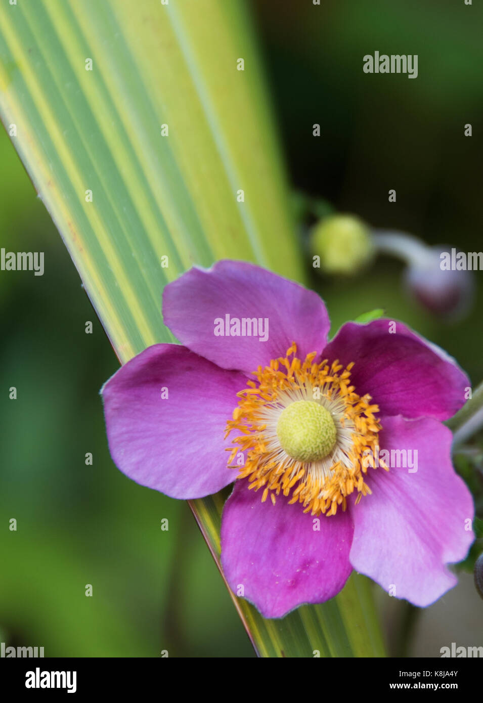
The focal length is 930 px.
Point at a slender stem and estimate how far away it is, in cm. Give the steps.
Pixel: (402, 246)
Opposite edges: (372, 234), (432, 258)
Span in the image = √((432 - 372)² + (258 - 234)²) = 65 px
Physical span ≈ 1.3 cm
Distance from the camera = focal length · physical span / span in the image = 930 · 1.3 / 65 = 18.6 cm
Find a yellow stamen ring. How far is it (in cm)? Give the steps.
Pixel: (304, 433)
Opposite edges: (270, 361), (342, 509)
Span in the image = √((342 - 270)² + (509 - 361)²) = 165 px
Physical span ≈ 2.4 cm
Distance from the camera = focal length · physical span / span in the image = 930 · 2.4 / 165 = 13.5 cm
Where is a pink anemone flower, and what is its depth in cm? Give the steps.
Pixel: (298, 438)
Opposite edges: (163, 314), (461, 559)
Span in the image = √((461 - 163)² + (559 - 314)²) = 386 px
Physical span ≈ 5.4 cm
Distance from the camera = focal length · physical span / span in the image = 930 · 5.4 / 386 = 13.0 cm
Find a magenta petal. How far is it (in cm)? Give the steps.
Pixel: (413, 515)
Opposite edges: (407, 600), (422, 420)
Span in the image = √((422 - 407)² + (600 - 420)²) = 181 px
Physical span ≈ 2.4 cm
Distance from the camera = focal length · physical span / span in the image = 930 · 2.4 / 181 = 12.3 cm
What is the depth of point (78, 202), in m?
0.14
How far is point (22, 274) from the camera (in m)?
0.19
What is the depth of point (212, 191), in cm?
14.5
